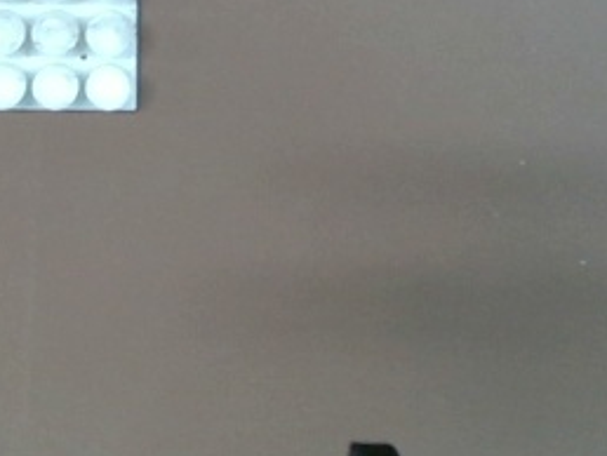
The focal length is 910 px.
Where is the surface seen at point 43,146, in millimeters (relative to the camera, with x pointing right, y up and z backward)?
(-160, 49, -544)

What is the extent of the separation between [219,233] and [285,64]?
0.114 metres

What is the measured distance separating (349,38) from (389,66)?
1.20 inches

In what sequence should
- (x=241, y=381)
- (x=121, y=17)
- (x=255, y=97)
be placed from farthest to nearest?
(x=241, y=381) > (x=255, y=97) > (x=121, y=17)

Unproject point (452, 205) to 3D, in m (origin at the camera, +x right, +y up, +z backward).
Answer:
(0.092, 0.015, -0.598)

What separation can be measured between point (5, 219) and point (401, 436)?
0.298m

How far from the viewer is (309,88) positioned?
56.0 centimetres

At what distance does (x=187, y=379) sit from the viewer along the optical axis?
0.606 meters

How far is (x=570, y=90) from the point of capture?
58.7 centimetres

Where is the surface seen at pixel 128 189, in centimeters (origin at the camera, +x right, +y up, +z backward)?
(-10.9, 2.4, -56.1)

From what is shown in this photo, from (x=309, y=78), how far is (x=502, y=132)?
4.94 inches

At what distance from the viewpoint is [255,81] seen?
554 millimetres

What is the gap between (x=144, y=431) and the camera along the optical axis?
2.009 ft

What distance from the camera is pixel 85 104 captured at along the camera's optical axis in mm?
537

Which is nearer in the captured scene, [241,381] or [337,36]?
[337,36]

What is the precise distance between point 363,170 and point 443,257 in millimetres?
78

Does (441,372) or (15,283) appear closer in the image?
(15,283)

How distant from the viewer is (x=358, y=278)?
60.3cm

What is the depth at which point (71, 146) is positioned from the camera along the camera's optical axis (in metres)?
0.547

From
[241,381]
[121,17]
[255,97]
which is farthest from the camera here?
[241,381]

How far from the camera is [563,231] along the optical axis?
615 millimetres

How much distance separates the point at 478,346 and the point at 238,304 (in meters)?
0.160

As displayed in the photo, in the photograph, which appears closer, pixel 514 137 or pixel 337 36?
pixel 337 36
